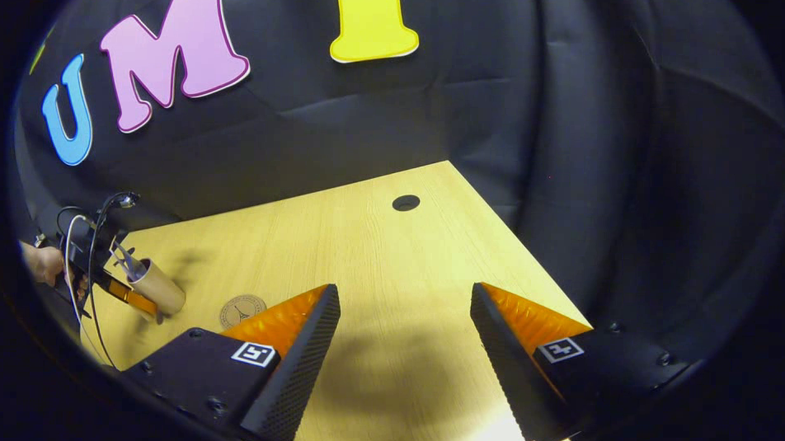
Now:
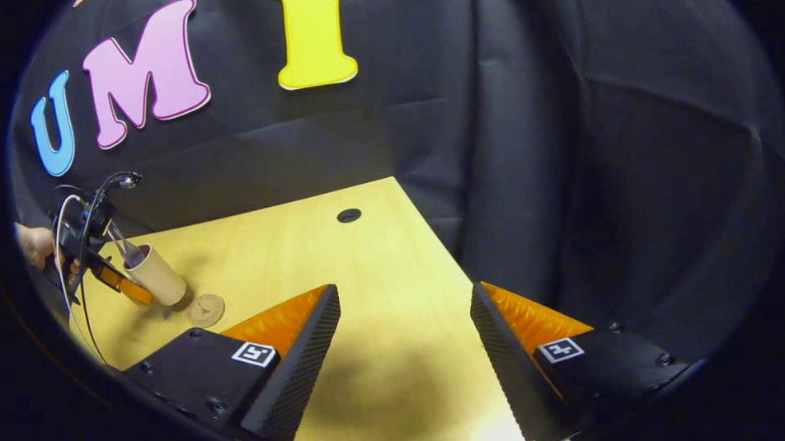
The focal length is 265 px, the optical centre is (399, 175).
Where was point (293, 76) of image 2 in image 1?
[347, 47]
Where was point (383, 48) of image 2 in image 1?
[444, 22]
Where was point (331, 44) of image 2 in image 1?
[389, 14]
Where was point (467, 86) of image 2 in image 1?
[531, 67]
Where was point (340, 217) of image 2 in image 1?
[395, 204]
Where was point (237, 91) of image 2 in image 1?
[280, 66]
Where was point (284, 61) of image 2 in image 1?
[336, 31]
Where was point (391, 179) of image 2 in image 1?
[447, 163]
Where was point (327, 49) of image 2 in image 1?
[386, 20]
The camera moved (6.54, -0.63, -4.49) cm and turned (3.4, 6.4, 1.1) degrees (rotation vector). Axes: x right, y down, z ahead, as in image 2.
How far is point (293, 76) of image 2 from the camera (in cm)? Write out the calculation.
In image 1: (347, 47)
Lens distortion: too large to triangulate
Estimated depth ≈ 46.9 cm
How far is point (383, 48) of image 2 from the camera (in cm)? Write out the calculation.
In image 1: (444, 22)
Lens distortion: too large to triangulate
Estimated depth ≈ 49.0 cm
